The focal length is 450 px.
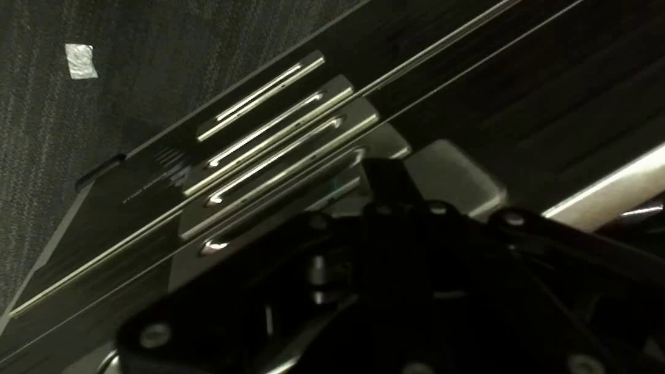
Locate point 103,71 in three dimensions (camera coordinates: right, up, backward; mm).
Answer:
(-456, 229, -877)

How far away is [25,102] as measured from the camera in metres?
0.876

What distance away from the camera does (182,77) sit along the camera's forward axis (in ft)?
2.972

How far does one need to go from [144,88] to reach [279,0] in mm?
325

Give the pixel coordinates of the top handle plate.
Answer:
[453, 174]

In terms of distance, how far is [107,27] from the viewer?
847 millimetres

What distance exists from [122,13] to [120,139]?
254mm

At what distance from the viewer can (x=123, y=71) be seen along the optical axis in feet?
2.897

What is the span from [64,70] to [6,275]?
0.511 meters

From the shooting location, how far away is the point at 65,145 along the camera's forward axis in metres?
0.923

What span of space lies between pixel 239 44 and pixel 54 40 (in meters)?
0.348

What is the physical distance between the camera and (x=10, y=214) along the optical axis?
0.963m

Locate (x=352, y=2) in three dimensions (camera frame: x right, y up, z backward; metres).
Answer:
(0.040, 0.373, -0.903)

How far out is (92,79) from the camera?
2.883 feet

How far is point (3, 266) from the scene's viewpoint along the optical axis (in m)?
1.010
